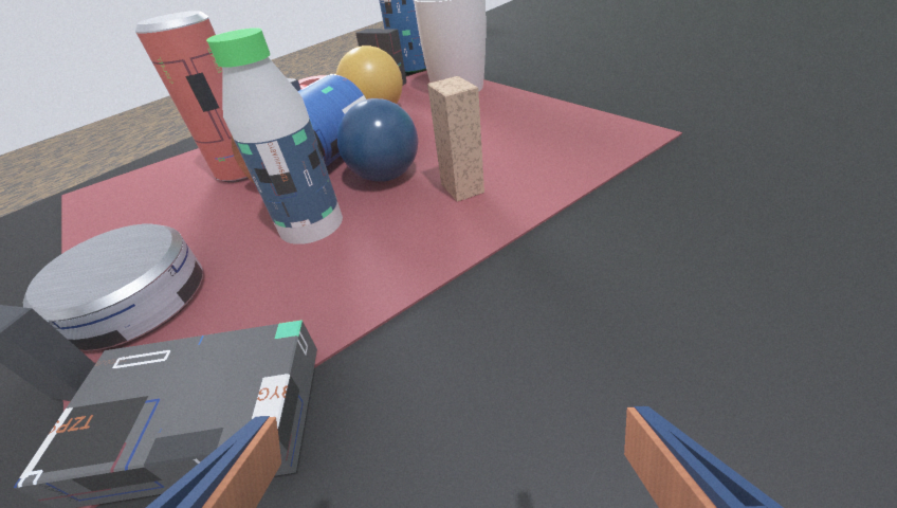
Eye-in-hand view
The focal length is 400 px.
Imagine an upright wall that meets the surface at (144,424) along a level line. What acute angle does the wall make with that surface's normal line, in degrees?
0
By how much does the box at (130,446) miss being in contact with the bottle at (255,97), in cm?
10.0
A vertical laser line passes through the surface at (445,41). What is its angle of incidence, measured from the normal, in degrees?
87
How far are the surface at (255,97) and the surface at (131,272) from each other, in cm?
12.3
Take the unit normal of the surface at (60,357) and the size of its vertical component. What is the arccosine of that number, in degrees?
90
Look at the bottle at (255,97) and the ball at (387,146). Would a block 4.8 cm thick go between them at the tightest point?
no
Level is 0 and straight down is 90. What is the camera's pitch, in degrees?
40
